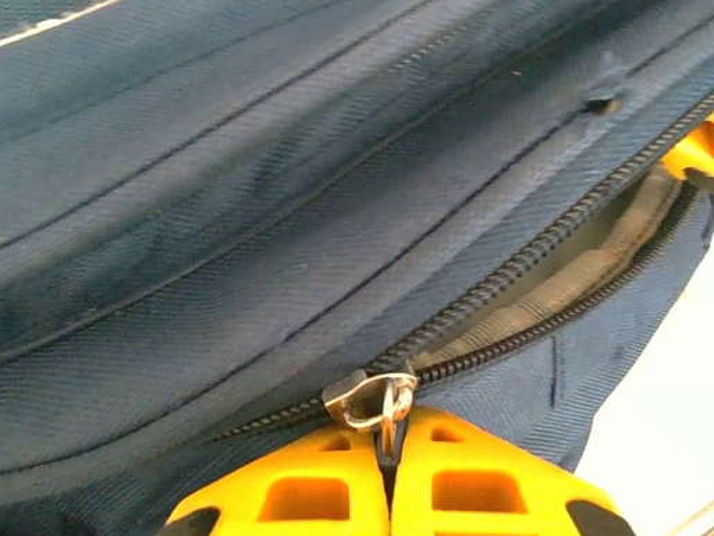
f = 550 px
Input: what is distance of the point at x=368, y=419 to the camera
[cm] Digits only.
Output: 8.5
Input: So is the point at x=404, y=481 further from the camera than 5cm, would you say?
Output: Yes
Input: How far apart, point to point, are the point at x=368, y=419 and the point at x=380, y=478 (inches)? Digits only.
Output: 0.6
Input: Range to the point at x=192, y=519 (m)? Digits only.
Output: 0.063
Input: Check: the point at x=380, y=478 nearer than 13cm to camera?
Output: Yes
